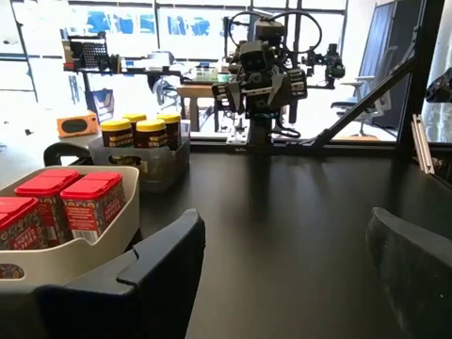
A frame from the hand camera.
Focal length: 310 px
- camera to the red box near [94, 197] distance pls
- Roughly 34.1 centimeters.
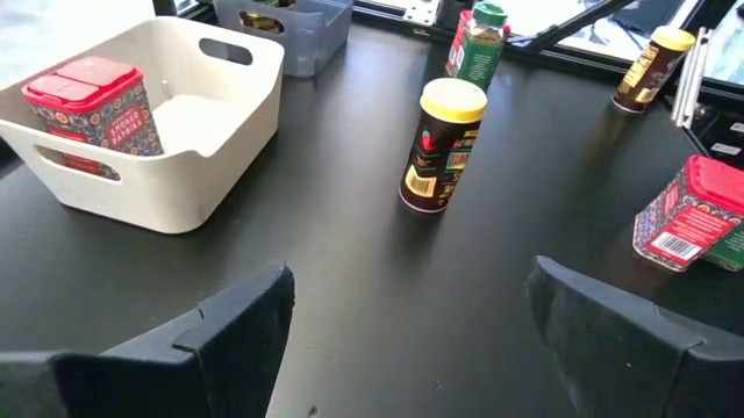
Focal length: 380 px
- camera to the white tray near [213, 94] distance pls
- Roughly 40.4 centimeters.
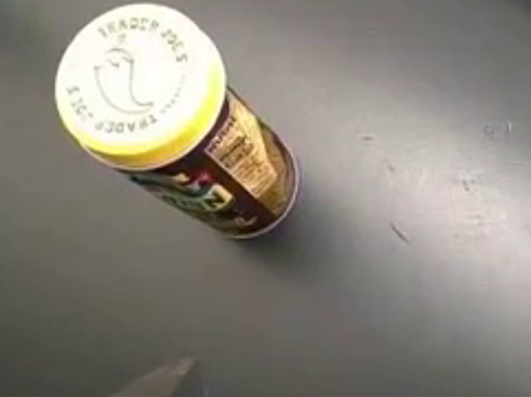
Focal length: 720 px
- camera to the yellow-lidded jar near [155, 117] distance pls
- Roughly 21.0 centimeters.
